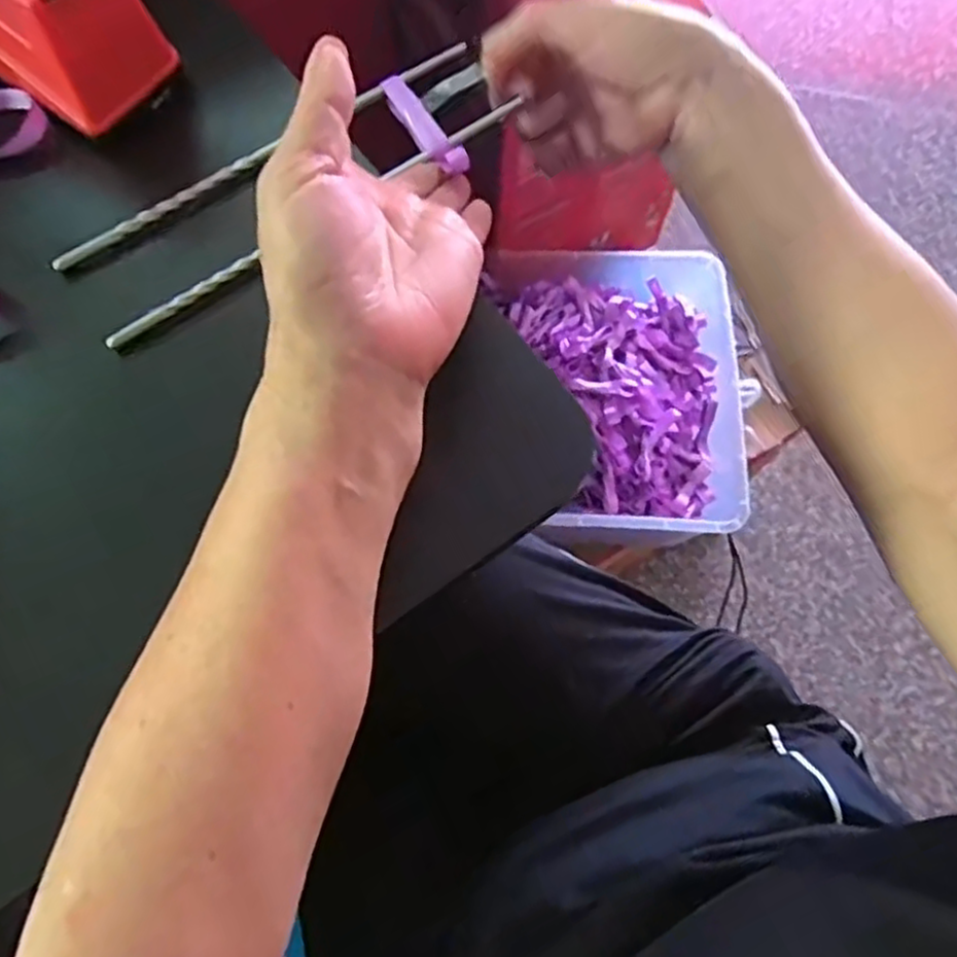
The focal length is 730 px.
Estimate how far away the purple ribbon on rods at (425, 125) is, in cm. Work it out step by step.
Endpoints: (383, 81), (462, 173)
Actual size: about 5.8 cm
Size in the image = sqrt((462 - 383)^2 + (173 - 81)^2) = 121 px
Distance = focal length * actual size / size in the image = 730 * 5.8 / 121 = 35.0 cm
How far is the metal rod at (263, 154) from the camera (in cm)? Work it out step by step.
Endpoints: (55, 268), (466, 47)
Actual size: about 22.3 cm
Size in the image = sqrt((466 - 55)^2 + (268 - 47)^2) = 467 px
Distance = focal length * actual size / size in the image = 730 * 22.3 / 467 = 34.9 cm
